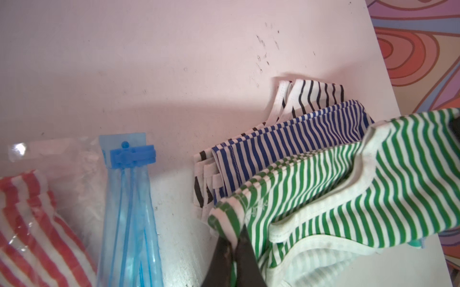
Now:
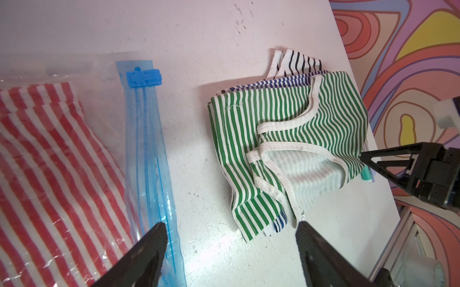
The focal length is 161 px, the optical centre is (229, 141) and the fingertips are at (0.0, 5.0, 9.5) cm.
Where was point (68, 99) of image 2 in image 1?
[31, 194]
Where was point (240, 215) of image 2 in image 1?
out of view
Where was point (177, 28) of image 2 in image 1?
[185, 73]
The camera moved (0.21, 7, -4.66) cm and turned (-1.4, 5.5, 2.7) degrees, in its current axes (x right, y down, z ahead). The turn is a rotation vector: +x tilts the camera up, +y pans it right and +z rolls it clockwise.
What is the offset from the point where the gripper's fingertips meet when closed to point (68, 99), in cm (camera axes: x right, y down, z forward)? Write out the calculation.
Same point in image 1: (31, 194)
Lens distortion: small
With the camera's turn undone = (31, 194) rotated by (1.4, -5.5, -2.7) degrees = (-8, 207)
Parallax in y = 207 - 99 = 108 px
Pixels from centre = 207 - 141 = 66 px
Depth = (focal length · move down - pixels from centre · move ahead) / parallax = (161 · 7 - 66 · (-4.66)) / 108 = (1127 - (-307.56)) / 108 = 1434.56 / 108 = 13.3 cm
Right of the camera ≈ -13.4 cm
Down from the camera ≈ -3.2 cm
Offset = (right, down, depth) - fingertips = (-13.4, -3.2, 13.3) - (0.0, 5.0, 9.5) = (-13.4, -8.2, 3.8) cm
Between the fingers? no
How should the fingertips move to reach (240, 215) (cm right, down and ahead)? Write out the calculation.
Same point in image 1: out of view, so can't triangulate
Estimated depth ≈ 20.0 cm
Right of the camera ≈ 1.3 cm
Down from the camera ≈ 8.7 cm
Offset = (right, down, depth) - fingertips = (1.3, 8.7, 20.0) - (0.0, 5.0, 9.5) = (1.3, 3.7, 10.5) cm
Between the fingers? no
